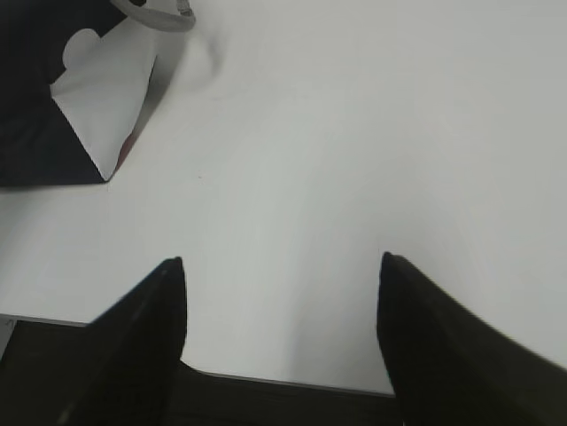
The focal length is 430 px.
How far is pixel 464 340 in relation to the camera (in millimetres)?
78

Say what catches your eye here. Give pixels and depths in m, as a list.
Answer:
- lunch bag (53, 106): 0.360 m

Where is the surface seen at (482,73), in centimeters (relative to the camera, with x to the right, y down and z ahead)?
(20.0, -12.5, 44.5)

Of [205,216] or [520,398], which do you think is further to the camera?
[205,216]

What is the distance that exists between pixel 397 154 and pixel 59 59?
0.295 metres

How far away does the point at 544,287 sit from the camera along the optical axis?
329 millimetres

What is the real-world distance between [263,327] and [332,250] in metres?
0.083

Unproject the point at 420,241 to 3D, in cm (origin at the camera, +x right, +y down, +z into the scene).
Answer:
(11.0, 3.7, 35.7)

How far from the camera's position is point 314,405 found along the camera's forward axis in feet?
0.989

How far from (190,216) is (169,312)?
289 millimetres

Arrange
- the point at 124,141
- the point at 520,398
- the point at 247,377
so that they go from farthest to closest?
1. the point at 124,141
2. the point at 247,377
3. the point at 520,398

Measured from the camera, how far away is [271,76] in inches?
18.55

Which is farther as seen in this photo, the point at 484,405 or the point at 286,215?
the point at 286,215

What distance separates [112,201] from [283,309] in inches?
7.50

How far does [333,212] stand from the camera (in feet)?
1.239

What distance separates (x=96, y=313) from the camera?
34.7cm

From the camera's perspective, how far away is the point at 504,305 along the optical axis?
0.324m

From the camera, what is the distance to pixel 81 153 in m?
0.387
